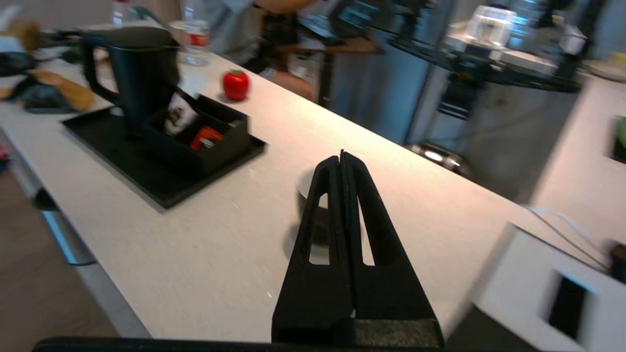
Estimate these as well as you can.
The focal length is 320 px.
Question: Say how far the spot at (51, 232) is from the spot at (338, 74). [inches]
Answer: Roughly 68.4 inches.

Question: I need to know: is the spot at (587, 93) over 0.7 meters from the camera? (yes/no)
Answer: Yes.

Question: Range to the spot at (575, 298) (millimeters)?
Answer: Roughly 271 millimeters.

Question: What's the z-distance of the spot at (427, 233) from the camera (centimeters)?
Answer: Roughly 51.9 centimeters.

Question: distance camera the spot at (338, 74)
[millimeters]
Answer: Roughly 2009 millimeters.

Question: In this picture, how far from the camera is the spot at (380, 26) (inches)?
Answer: Roughly 59.3 inches.

